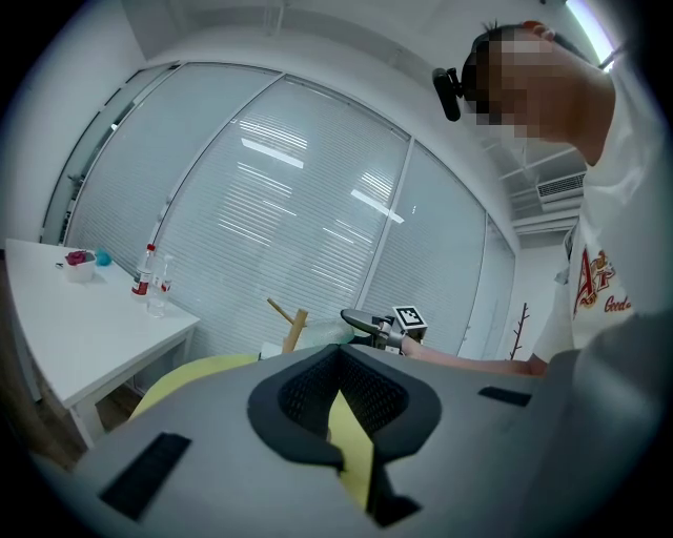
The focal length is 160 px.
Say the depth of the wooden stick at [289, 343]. 28.8 centimeters from the camera.
